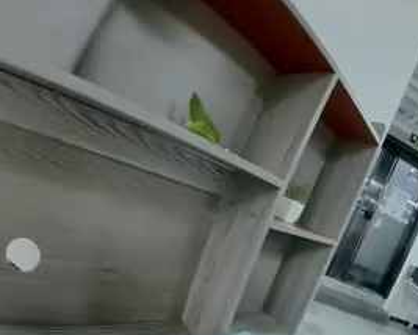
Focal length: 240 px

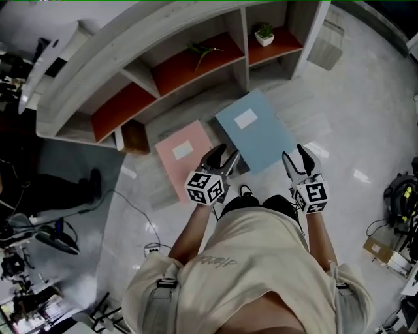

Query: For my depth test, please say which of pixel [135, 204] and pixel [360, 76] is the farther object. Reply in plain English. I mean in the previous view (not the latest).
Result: Farther: pixel [360, 76]
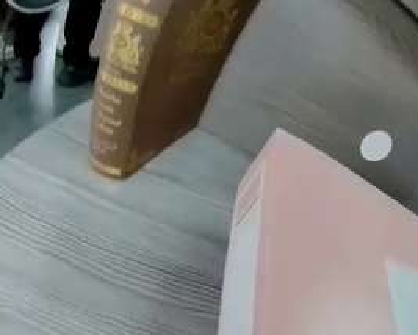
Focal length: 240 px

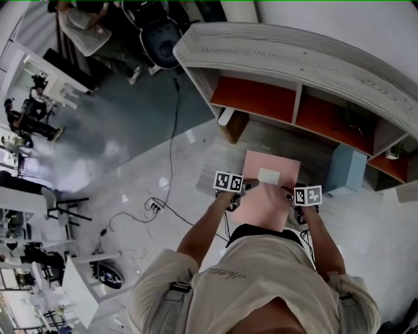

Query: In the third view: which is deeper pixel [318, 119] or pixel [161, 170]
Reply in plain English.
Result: Pixel [318, 119], I'd say.
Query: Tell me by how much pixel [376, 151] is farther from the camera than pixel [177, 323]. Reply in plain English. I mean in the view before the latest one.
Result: About 154 millimetres.
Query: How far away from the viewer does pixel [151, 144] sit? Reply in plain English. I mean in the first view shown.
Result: The depth is 380 millimetres.
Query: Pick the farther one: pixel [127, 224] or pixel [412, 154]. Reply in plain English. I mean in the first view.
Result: It would be pixel [412, 154].
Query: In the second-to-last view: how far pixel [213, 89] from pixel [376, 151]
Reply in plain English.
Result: roughly 252 millimetres
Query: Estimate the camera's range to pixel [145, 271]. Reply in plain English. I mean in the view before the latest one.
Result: Around 180 millimetres.
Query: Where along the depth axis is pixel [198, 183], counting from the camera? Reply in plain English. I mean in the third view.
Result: Depth: 278 millimetres.
